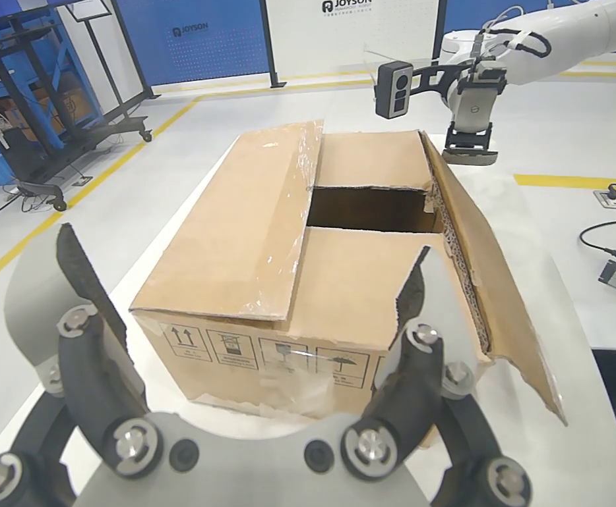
farther object (pixel (304, 393) | pixel (492, 331)): Pixel (304, 393).
pixel (481, 463) depth value: 0.071 m.
lens-to-pixel (160, 173) distance: 1.958 m.
